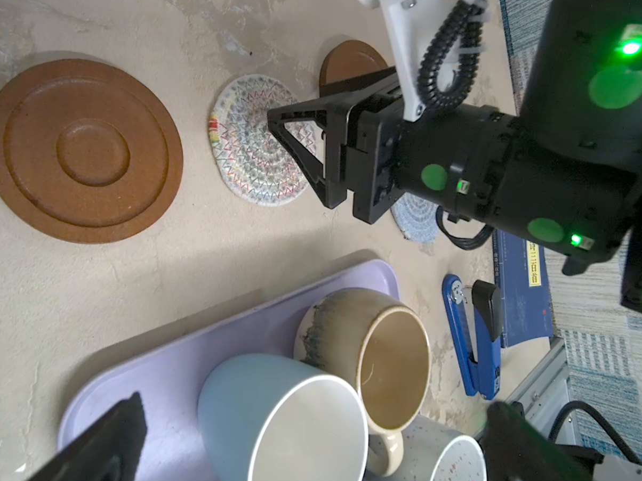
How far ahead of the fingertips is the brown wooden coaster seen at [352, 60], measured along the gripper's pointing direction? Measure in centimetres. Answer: 33.9
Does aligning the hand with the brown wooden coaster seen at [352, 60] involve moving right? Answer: Yes
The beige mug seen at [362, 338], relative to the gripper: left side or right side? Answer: right
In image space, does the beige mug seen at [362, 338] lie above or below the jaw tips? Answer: Above
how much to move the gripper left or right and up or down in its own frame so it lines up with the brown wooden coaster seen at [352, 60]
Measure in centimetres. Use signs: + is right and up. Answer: (3.7, 5.8)
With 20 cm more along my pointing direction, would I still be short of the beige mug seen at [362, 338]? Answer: No
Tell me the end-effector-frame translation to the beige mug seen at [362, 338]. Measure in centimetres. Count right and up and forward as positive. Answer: (3.2, -9.2, 12.3)
